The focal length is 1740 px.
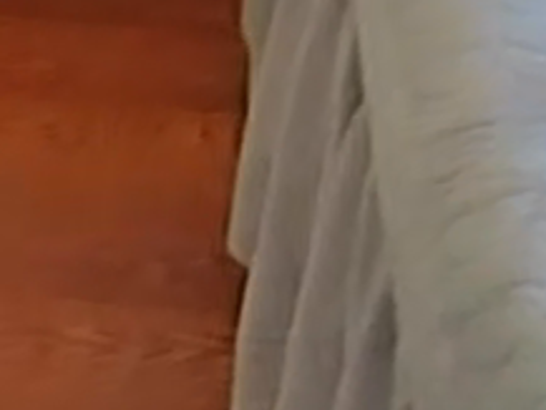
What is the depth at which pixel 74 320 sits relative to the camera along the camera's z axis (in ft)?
4.185

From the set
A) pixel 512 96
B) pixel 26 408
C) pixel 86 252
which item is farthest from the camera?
pixel 86 252

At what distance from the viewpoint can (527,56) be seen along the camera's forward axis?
2.608ft

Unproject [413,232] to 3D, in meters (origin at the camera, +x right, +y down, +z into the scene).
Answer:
(0.057, 0.011, 0.708)

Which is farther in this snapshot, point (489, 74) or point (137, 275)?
point (137, 275)

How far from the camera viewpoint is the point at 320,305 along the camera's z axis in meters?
0.847

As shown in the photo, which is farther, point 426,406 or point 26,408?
point 26,408

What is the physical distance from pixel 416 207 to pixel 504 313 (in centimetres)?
10.5

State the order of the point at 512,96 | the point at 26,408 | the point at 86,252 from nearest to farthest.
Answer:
1. the point at 512,96
2. the point at 26,408
3. the point at 86,252

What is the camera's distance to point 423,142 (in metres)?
0.743

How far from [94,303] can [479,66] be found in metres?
0.578

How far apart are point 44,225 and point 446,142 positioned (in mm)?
717

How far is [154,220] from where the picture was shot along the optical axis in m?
1.385

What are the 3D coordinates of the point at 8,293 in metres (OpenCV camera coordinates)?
(-0.200, 0.067, 1.315)

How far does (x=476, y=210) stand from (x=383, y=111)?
0.382ft

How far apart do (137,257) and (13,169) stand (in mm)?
177

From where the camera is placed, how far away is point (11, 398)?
122.5cm

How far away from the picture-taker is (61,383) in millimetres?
1232

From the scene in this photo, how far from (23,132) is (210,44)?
0.191 meters

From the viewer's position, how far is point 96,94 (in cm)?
153.8

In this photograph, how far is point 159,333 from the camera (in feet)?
4.132

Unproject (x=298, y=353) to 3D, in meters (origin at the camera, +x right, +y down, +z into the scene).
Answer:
(0.013, 0.075, 0.882)

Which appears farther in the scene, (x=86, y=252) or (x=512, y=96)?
(x=86, y=252)
